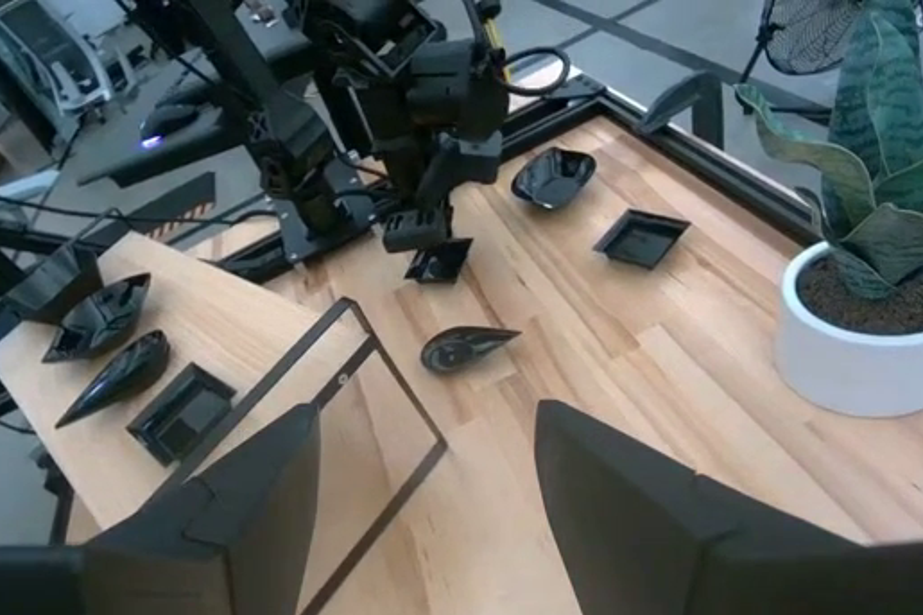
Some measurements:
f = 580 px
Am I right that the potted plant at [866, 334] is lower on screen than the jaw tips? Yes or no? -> no
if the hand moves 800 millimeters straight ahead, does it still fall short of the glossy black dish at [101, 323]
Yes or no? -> no
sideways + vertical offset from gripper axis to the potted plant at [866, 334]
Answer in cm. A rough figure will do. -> 27 centimeters right; 6 centimeters down
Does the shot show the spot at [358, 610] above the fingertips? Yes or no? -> no
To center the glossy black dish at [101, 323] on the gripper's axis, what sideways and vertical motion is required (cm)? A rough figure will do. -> 24 centimeters left; 11 centimeters down
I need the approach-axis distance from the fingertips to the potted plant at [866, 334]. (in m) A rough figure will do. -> roughly 0.21 meters
